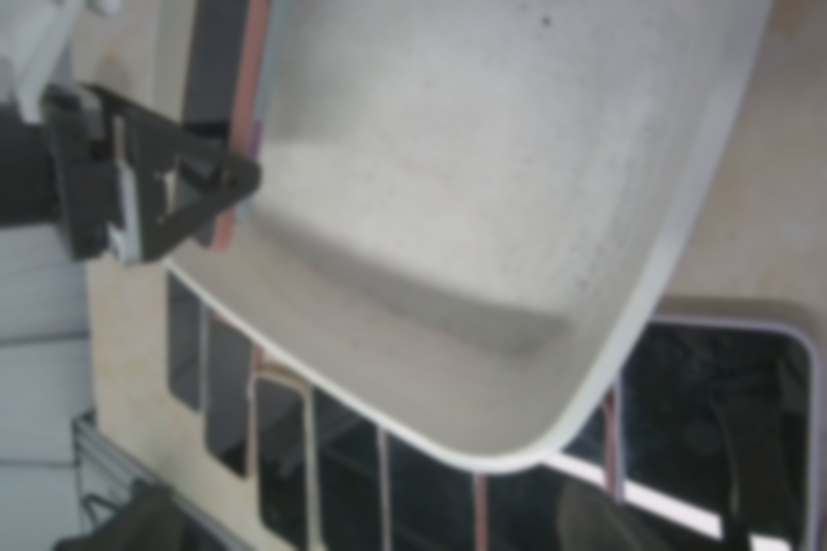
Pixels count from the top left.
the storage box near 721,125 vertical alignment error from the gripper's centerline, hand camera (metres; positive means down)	-0.060
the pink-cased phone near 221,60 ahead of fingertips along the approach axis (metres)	0.204
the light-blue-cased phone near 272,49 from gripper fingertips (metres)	0.226
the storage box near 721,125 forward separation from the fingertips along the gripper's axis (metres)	0.078
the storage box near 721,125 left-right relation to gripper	right
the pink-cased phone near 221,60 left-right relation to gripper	left
